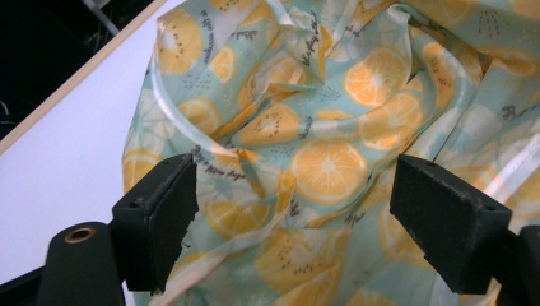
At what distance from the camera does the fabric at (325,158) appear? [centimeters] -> Somewhere near 19.5 cm.
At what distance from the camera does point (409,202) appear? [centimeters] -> Somewhere near 8.6 cm.
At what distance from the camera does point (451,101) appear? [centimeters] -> Somewhere near 16.5 cm.
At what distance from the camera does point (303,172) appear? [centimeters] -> Somewhere near 19.3 cm.
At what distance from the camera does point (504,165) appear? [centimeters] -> Somewhere near 10.5 cm.
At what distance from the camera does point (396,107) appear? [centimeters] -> Somewhere near 18.3 cm.
